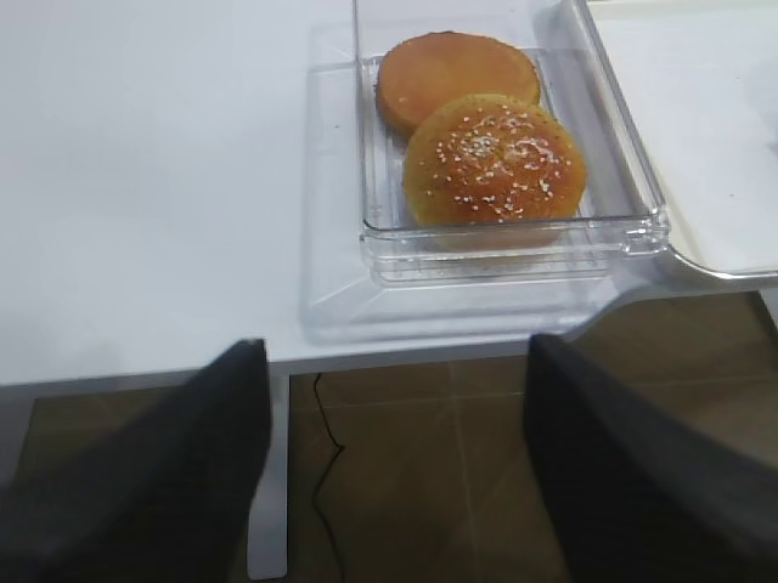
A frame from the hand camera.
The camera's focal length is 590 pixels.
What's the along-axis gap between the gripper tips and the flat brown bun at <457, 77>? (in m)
0.263 m
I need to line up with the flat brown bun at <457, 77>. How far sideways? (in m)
Right by 0.041 m
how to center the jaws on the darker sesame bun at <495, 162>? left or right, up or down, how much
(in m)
Right by 0.049 m, then up by 0.014 m
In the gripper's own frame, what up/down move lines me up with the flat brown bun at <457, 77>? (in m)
Up by 0.044 m
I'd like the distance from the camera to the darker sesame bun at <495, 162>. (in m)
0.274 m
